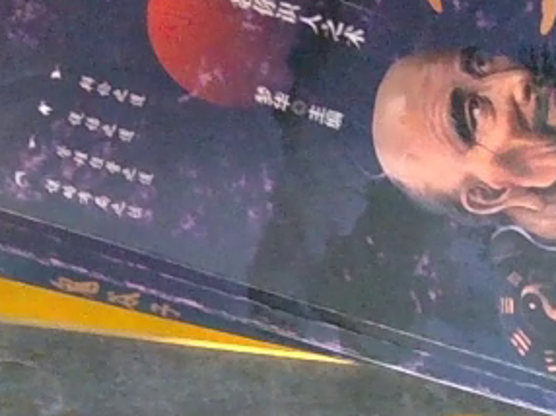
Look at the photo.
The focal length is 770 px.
- Say the depth of the spot at (498, 383). Report lengths in centimeters. Roughly is fine. Number only.
= 18
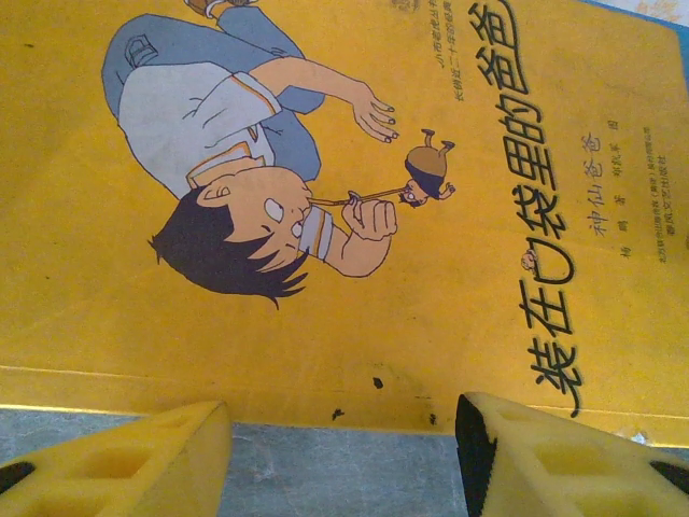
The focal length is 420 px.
- Say the depth of the spot at (671, 389). Report lengths in centimeters. Roughly is fine. Number only.
= 12
